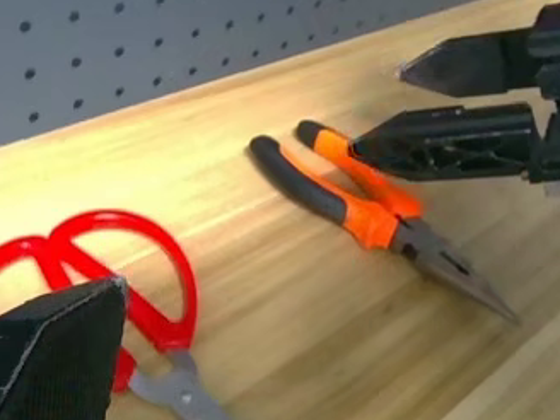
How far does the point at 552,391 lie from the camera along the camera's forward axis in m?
0.286

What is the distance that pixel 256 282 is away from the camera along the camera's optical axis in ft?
0.990

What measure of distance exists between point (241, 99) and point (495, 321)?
0.645 ft

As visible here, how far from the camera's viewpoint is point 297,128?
0.385 metres

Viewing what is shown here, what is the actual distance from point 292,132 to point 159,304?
0.492 ft

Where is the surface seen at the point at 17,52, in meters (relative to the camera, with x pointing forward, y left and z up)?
(0.314, 0.122, 0.073)

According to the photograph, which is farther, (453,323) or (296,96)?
(296,96)

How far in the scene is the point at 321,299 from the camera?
0.987 ft

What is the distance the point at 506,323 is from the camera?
0.312 m

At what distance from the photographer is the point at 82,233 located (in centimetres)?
30.2

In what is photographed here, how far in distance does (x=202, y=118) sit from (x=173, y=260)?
11.3 centimetres

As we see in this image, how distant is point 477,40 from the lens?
0.301m

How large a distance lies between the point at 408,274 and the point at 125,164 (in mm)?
153

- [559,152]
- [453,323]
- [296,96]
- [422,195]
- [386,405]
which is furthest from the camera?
[296,96]

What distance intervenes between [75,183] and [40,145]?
0.112 feet

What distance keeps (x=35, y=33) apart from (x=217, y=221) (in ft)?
0.396

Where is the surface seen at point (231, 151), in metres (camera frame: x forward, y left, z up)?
(0.368, 0.028, 0.032)

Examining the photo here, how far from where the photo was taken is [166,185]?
0.338 m

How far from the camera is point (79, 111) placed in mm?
359

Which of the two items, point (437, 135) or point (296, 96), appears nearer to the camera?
point (437, 135)

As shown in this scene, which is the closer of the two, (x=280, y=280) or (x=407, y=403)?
(x=407, y=403)

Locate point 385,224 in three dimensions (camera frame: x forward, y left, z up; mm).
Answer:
(323, -50, -7)

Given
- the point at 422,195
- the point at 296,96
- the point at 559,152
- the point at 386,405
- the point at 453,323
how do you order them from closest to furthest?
the point at 559,152 < the point at 386,405 < the point at 453,323 < the point at 422,195 < the point at 296,96
